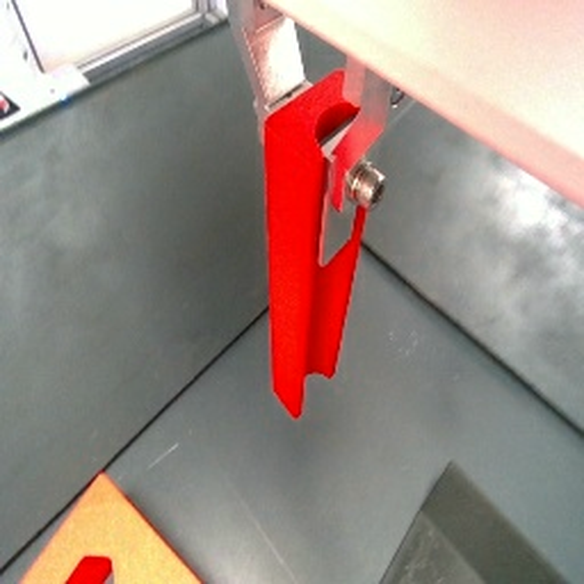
Input: Need the farther of the spot at pixel column 432, row 427 and the spot at pixel column 279, row 258 from the camera.
A) the spot at pixel column 279, row 258 B) the spot at pixel column 432, row 427
Output: B
Input: Ranking the spot at pixel column 144, row 402 and the spot at pixel column 475, row 493 by distance from the camera, which comes out farther?
A) the spot at pixel column 144, row 402 B) the spot at pixel column 475, row 493
Output: A
Input: Which is the more distant of the spot at pixel column 28, row 448 and the spot at pixel column 204, row 331?
A) the spot at pixel column 204, row 331 B) the spot at pixel column 28, row 448
Output: A
